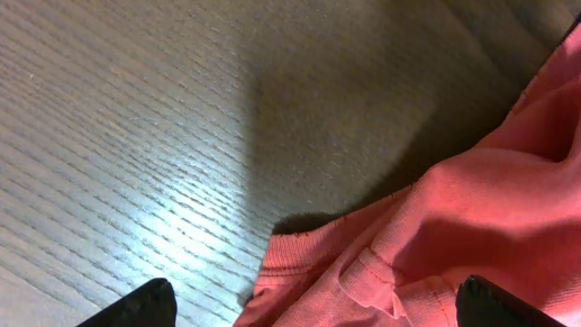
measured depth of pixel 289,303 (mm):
160
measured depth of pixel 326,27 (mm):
144
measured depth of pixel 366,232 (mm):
150
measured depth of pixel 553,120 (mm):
138
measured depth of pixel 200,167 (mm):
154
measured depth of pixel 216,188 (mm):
155
